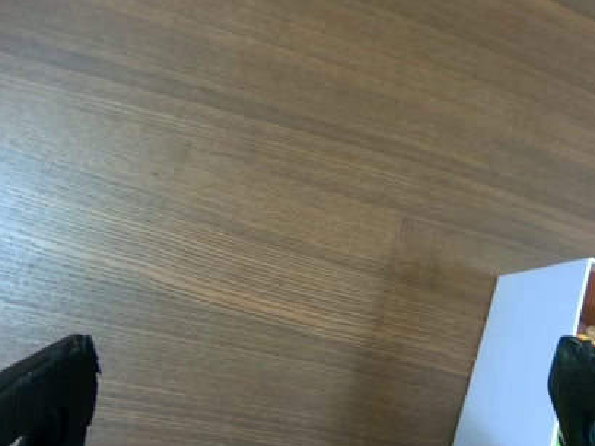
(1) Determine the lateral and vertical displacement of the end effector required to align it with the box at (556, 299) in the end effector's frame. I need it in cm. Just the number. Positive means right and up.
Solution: [14.3, -11.7]
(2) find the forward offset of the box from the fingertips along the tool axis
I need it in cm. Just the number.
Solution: 16.4
